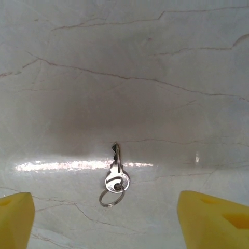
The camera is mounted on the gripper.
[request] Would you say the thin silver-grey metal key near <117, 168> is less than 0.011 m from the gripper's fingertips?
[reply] No.
